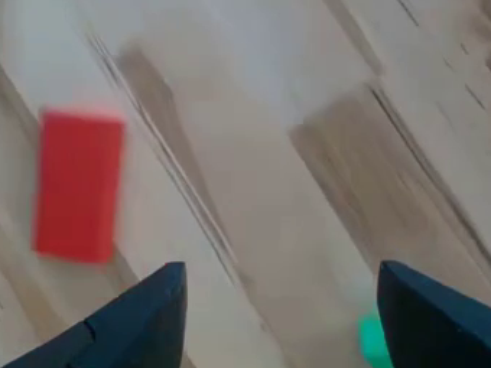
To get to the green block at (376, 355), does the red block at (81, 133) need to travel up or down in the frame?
down

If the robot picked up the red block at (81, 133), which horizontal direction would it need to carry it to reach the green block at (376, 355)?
right

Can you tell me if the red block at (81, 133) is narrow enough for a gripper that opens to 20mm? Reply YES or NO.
NO

